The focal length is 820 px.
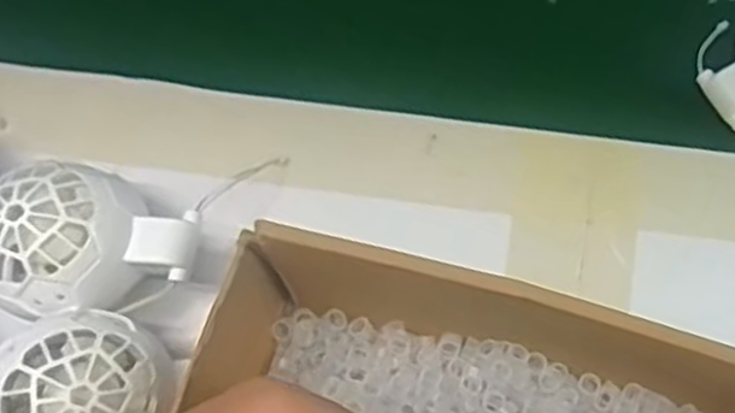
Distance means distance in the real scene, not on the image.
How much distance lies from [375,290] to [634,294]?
0.356 feet

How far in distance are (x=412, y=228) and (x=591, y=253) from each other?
0.08 meters

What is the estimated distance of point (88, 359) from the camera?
306mm

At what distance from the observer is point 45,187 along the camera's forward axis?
33.5 centimetres

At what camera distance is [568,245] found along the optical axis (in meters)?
0.35

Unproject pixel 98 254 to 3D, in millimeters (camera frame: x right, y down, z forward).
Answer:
(-97, 18, 334)

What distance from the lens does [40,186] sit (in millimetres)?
334

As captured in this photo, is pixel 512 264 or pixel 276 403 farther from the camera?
pixel 512 264

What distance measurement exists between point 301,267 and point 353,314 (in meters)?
0.03

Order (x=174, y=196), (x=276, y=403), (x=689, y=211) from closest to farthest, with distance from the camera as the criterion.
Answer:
(x=276, y=403) < (x=689, y=211) < (x=174, y=196)

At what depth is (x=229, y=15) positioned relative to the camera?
2.036 feet

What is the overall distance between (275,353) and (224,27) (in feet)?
1.13

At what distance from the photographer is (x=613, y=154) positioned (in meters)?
0.34

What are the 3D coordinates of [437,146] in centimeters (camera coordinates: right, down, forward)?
(3.3, -2.7, 37.2)

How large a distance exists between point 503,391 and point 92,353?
0.15m

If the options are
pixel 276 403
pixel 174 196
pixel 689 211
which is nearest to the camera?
pixel 276 403

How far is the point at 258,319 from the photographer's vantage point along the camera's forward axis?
329mm

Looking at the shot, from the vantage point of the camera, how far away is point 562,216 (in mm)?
349

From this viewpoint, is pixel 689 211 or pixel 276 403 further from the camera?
pixel 689 211

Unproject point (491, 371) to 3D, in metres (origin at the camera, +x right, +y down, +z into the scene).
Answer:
(0.049, 0.064, 0.318)

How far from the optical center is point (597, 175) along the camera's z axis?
34.7 cm
